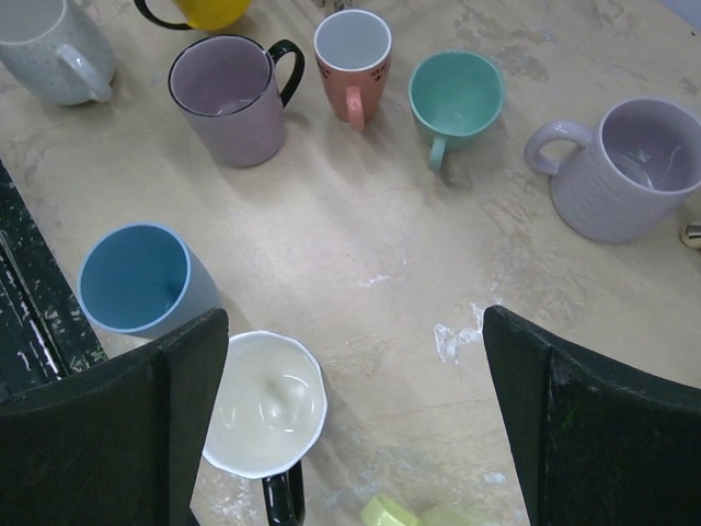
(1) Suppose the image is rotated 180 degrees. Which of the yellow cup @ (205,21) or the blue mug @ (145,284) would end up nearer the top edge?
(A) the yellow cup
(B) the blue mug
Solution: B
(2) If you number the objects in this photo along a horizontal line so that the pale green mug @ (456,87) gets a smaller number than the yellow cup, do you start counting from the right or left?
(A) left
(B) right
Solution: B
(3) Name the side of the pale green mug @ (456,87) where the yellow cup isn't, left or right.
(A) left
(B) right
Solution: B
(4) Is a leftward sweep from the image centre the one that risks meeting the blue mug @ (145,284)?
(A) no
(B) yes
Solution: B
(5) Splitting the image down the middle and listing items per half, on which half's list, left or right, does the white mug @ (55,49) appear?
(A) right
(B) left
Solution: B
